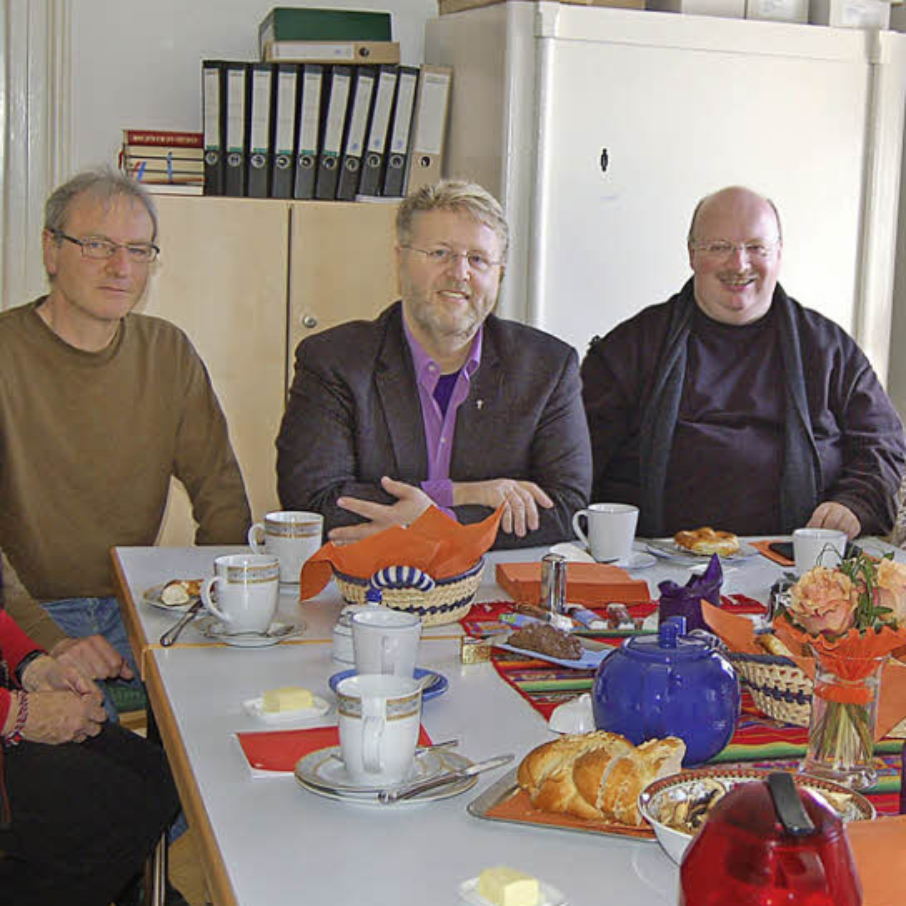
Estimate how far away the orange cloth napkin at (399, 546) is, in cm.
202.3
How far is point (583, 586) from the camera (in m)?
2.21
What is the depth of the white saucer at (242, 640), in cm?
192.9
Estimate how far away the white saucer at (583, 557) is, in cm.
246.9
